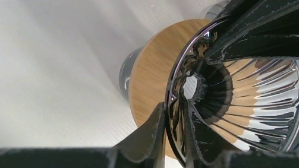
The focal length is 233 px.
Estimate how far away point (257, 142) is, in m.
0.181
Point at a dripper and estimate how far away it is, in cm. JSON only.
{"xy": [254, 102], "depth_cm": 18.9}
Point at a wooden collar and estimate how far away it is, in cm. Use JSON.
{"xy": [156, 62], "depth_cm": 18.1}
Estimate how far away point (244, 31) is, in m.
0.130
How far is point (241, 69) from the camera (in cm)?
19.0
